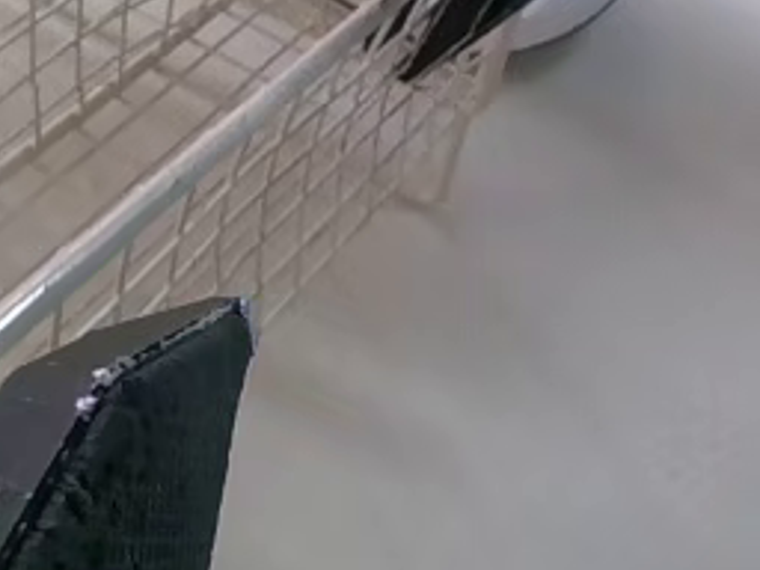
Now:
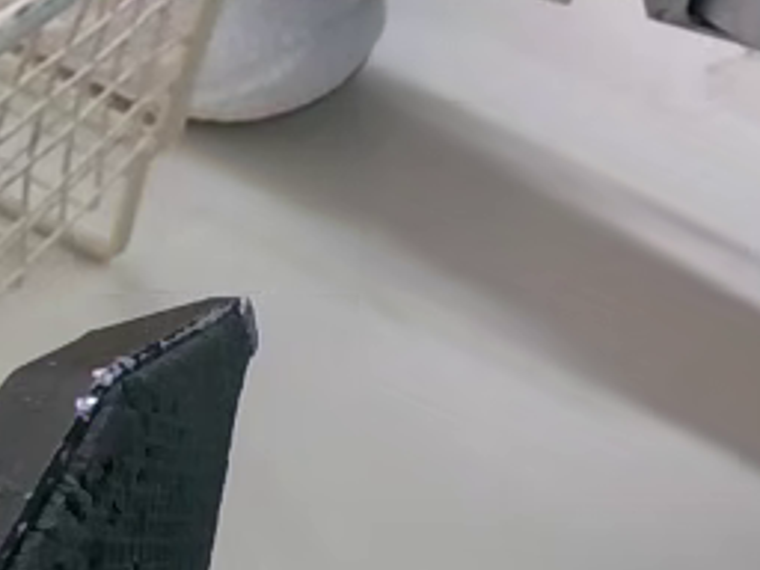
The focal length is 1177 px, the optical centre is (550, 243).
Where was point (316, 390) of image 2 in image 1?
[608, 298]
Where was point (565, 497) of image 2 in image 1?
out of view
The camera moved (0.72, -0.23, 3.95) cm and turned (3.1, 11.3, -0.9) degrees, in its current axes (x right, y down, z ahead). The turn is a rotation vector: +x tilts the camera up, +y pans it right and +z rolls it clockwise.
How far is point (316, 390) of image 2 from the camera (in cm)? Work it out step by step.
In image 1: (608, 298)
Lens distortion: small
Without the rotation = (608, 298) rotated by (-3.1, -11.3, 0.9) degrees = (373, 362)
Parallax in x = 373 - 316 = 57 px
Pixels from centre = 373 - 550 = -177 px
Depth = (focal length · move right - pixels from centre · move ahead) / parallax = (1177 · 0.72 - (-177) · 3.95) / 57 = (847.44 - (-699.15)) / 57 = 1546.59 / 57 = 27.1 cm
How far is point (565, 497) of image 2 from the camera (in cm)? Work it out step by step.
In image 1: out of view, so can't triangulate
Depth ≈ 27.9 cm
